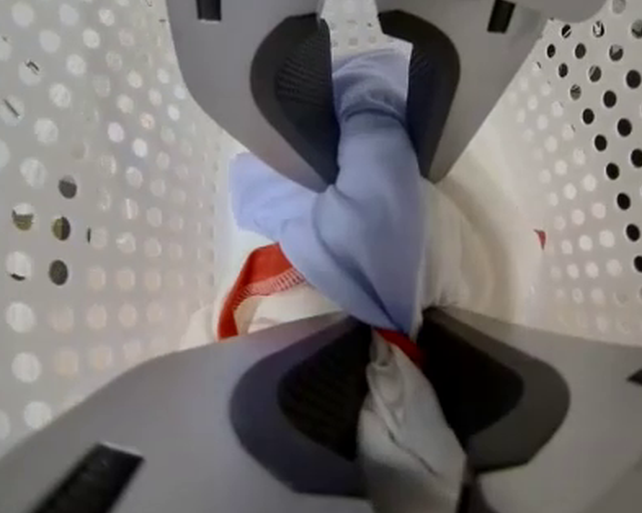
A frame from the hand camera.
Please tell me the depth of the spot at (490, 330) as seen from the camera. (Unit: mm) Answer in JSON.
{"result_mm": 76}
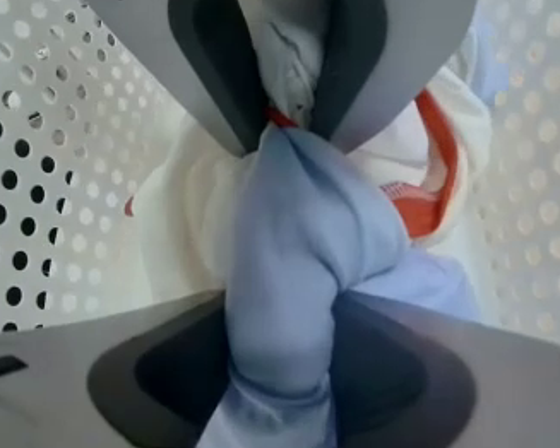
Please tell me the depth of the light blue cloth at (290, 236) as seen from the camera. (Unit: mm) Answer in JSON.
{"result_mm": 92}
